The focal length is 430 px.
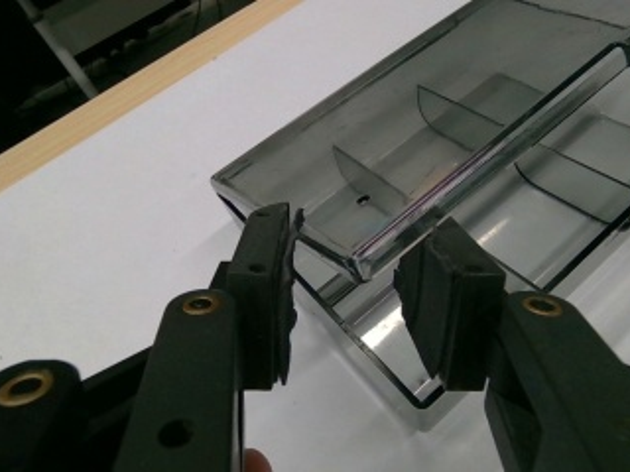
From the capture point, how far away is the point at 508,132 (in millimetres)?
102

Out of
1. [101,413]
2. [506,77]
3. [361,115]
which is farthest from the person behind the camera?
[506,77]

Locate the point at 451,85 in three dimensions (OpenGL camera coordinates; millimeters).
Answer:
(79, 87, -245)

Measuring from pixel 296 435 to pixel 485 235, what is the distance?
118 mm

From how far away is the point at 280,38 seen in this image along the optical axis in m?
0.34

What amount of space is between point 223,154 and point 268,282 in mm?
210

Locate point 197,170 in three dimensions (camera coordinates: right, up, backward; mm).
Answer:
(-74, 42, -269)

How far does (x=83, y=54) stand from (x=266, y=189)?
199.7cm

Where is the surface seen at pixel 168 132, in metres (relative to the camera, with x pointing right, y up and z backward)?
(-0.103, 0.073, -0.302)

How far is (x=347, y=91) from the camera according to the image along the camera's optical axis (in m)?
0.20

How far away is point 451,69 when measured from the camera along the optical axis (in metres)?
0.24

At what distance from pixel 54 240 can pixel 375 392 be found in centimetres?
21.4

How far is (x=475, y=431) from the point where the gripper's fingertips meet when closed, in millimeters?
88

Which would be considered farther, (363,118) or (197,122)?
(197,122)

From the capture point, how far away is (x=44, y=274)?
24.5 cm

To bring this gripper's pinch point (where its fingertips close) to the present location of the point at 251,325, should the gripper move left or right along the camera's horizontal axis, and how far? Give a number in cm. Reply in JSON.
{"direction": "left", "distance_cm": 2.2}

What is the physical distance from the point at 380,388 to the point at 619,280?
10.4 cm

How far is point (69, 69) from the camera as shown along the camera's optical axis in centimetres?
137.4

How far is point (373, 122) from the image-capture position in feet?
0.73

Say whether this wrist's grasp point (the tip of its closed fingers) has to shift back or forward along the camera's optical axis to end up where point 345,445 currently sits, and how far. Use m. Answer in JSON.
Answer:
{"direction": "forward", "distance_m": 0.043}

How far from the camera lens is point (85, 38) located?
1413 millimetres

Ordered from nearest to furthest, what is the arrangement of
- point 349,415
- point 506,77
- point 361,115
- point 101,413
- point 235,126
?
point 101,413, point 349,415, point 361,115, point 506,77, point 235,126

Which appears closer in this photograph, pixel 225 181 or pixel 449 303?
pixel 449 303

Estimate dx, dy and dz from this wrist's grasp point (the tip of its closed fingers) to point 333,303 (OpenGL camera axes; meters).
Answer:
(-0.002, -0.028, -0.077)

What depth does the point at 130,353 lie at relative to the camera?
0.20 metres

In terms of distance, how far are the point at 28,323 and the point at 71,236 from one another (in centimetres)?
5.7

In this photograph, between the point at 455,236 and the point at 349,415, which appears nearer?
the point at 455,236
